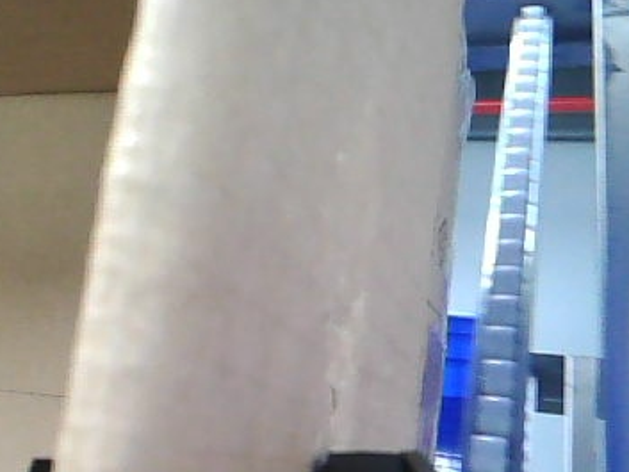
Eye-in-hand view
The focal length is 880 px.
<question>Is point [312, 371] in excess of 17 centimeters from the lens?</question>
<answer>Nope</answer>
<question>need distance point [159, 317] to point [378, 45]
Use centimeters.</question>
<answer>Straight line: 8.2 centimeters.</answer>
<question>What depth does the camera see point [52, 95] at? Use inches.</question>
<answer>The depth is 14.7 inches.</answer>
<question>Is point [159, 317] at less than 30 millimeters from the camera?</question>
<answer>Nope</answer>
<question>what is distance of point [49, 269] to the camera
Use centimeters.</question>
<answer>That's 35.4 centimeters.</answer>
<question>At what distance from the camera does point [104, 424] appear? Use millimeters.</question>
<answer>Close to 66 millimeters.</answer>
